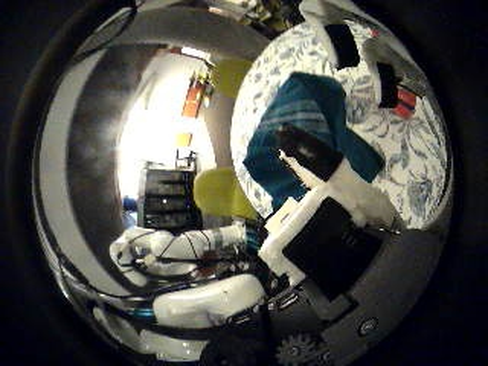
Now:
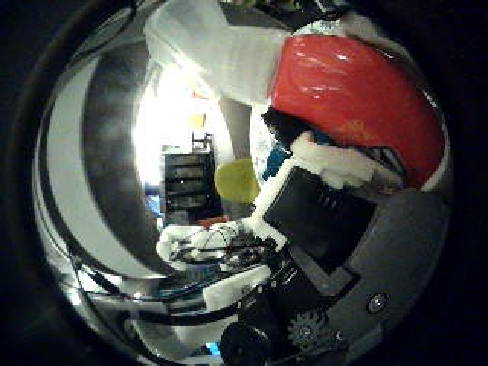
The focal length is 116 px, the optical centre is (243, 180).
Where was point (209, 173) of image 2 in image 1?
[191, 189]
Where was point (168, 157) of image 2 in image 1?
[150, 172]
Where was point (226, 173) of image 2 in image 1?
[207, 183]
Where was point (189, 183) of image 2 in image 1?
[171, 201]
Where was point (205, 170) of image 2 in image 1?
[187, 187]
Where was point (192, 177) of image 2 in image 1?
[174, 195]
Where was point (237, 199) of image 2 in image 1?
[216, 211]
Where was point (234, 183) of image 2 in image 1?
[214, 195]
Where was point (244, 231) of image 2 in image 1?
[223, 242]
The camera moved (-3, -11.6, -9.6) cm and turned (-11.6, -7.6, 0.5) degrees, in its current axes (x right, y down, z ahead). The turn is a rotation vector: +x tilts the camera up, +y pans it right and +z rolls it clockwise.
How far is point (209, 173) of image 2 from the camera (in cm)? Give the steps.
Same point in image 1: (191, 189)
Lens distortion: small
Corrected for the turn = (191, 189) rotated by (11.6, 7.6, -0.5) degrees = (208, 166)
Parallax in y = 166 - 173 = -7 px, too small to triangulate
Depth ~ 423.4 cm
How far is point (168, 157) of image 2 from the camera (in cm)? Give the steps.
Same point in image 1: (150, 172)
Lens distortion: too large to triangulate
Depth ~ 356.4 cm
